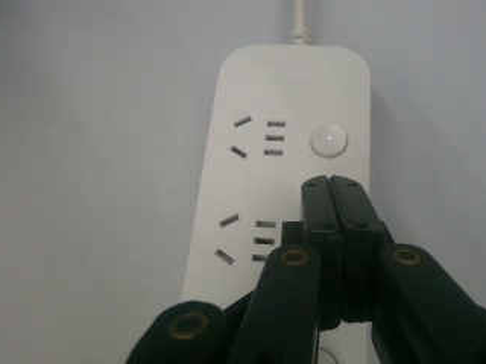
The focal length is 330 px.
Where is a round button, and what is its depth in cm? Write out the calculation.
Location: (327, 134)
Edge pixels: (310, 141), (347, 141)
Size in pixels = 347 - 310 = 37 px
Real size: about 1.5 cm
Distance = focal length * real size / size in pixels = 330 * 1.5 / 37 = 13.4 cm
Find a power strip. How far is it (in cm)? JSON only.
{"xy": [292, 120], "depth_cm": 13.8}
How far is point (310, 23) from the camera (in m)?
0.191
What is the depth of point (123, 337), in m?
0.146
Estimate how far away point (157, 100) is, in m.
0.181
